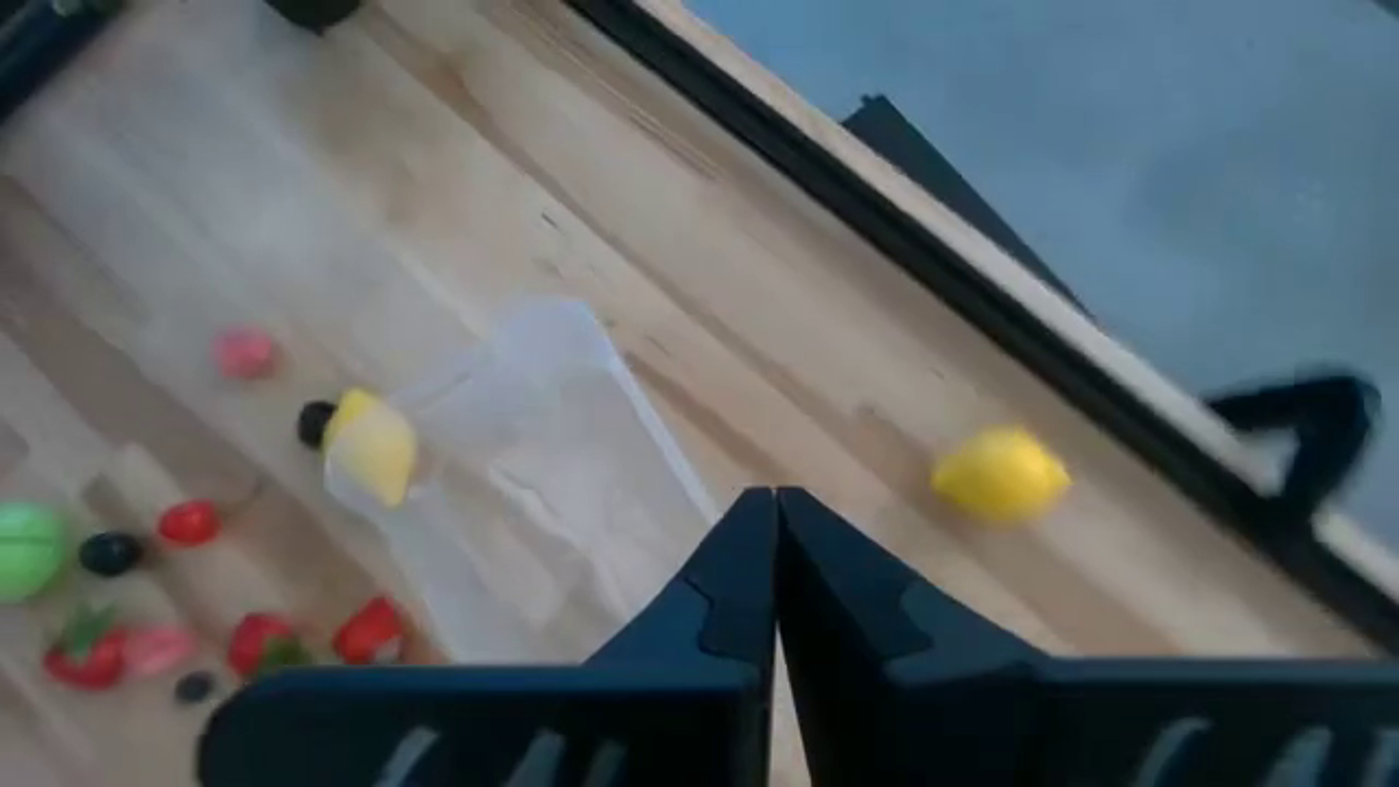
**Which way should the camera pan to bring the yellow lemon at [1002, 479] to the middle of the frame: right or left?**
right

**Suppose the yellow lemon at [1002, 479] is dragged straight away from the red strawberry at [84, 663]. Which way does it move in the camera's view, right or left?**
right

